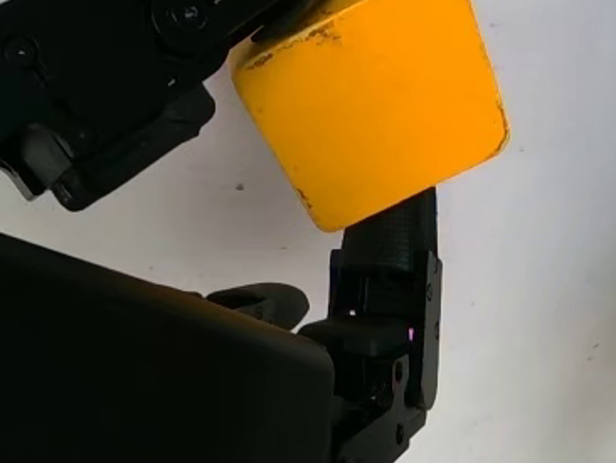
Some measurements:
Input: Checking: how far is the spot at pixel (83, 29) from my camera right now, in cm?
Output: It's about 8 centimetres away.
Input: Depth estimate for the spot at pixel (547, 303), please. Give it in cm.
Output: Roughly 34 centimetres from the viewpoint.
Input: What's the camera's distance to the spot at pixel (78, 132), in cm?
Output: Close to 8 centimetres.
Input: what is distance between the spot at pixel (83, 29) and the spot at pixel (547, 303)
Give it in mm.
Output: Roughly 302 millimetres in a straight line.
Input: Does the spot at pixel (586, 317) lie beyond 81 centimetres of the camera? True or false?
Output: false
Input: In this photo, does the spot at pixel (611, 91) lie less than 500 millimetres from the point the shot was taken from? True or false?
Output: true
